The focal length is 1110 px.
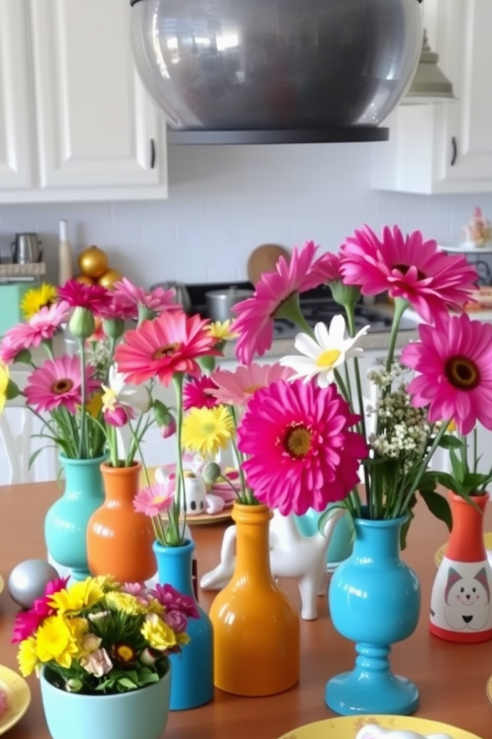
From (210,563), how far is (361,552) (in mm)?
532

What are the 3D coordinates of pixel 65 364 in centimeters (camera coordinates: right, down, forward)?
(-25, -1, 153)

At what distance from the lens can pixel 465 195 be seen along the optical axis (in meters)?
3.98

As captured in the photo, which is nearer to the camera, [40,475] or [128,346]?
[128,346]

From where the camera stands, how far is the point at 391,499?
47.4 inches

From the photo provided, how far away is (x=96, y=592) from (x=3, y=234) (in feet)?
8.63

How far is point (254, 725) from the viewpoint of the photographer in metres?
1.22

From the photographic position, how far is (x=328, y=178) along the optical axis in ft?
12.7

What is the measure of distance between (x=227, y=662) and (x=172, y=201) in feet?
8.51

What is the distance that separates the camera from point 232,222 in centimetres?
379

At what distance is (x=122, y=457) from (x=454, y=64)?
2.37 metres

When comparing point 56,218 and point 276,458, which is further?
point 56,218

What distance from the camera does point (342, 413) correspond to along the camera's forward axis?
1.08 m

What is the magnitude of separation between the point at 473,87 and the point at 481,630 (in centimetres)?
240

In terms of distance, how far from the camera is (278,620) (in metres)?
1.27

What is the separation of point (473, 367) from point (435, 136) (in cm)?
251

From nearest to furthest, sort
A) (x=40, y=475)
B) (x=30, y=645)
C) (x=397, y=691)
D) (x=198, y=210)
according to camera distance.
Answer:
(x=30, y=645)
(x=397, y=691)
(x=40, y=475)
(x=198, y=210)

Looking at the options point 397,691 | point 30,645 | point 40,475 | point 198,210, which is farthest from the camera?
point 198,210

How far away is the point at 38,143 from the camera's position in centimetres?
320

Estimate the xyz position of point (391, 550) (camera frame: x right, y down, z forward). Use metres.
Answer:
(0.16, 0.20, 1.22)

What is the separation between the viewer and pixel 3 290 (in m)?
3.36

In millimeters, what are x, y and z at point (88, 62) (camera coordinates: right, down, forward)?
(-441, -857, 3174)

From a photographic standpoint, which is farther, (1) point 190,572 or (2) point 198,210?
(2) point 198,210
